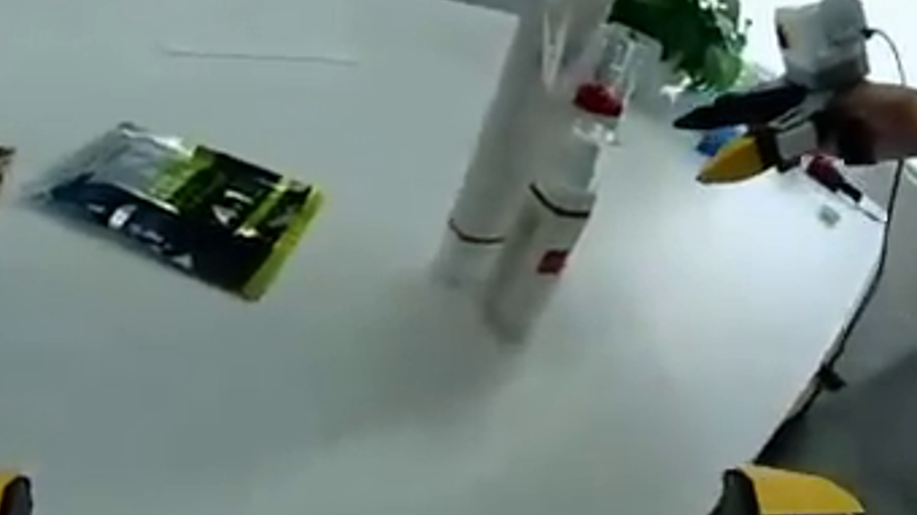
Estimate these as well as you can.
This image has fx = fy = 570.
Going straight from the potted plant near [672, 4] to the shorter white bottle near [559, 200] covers 0.882 m.
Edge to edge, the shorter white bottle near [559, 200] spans 0.032 m.
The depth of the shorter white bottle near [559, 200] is 0.263 m.
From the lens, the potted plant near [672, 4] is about 0.907 m away.
